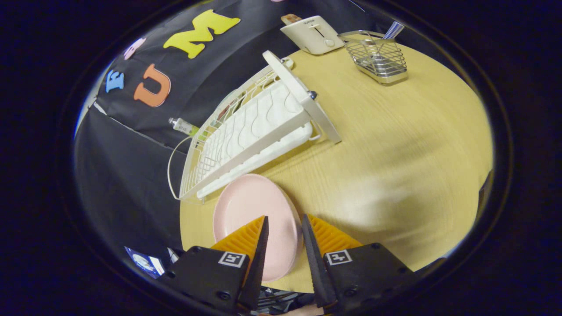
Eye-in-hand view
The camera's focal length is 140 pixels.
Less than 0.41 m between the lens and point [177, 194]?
no
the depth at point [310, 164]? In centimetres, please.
~18.1 cm
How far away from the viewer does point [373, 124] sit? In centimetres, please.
~14.2 cm
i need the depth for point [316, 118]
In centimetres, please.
~12.0 cm
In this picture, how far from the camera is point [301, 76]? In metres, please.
~0.279 m
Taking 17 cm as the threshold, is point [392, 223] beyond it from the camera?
no
